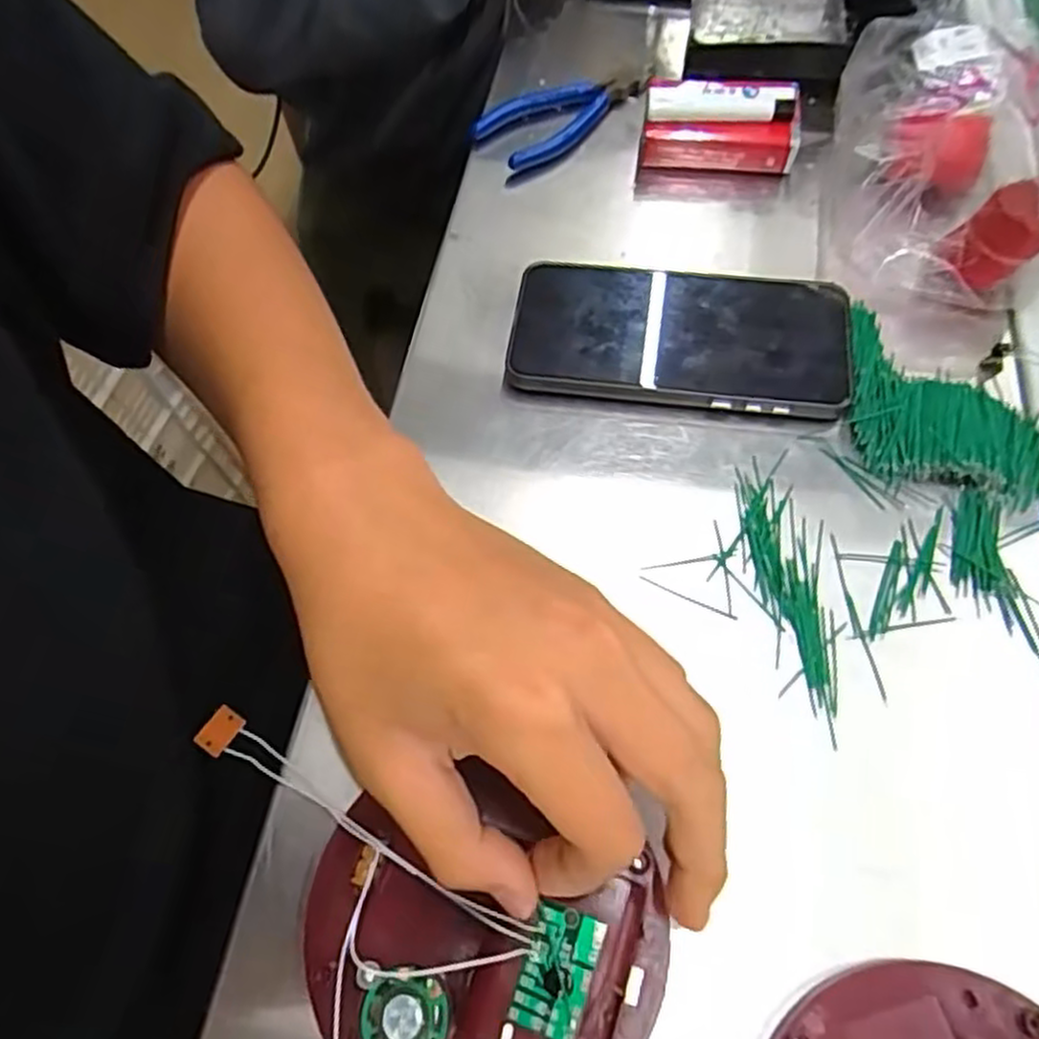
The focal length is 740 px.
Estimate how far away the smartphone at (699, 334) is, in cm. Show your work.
Edges: (510, 326), (850, 354)
Real size across the view ≈ 16.9 cm
Size in pixels = √((850 - 510)² + (354 - 326)²) = 341 px
Distance from the camera = focal length × real size / size in pixels = 740 × 16.9 / 341 = 36.7 cm
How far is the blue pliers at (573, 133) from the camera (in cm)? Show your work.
Edges: (472, 147), (645, 84)
Real size across the view ≈ 11.3 cm
Size in pixels = √((645 - 472)² + (147 - 84)²) = 184 px
Distance from the camera = focal length × real size / size in pixels = 740 × 11.3 / 184 = 45.4 cm
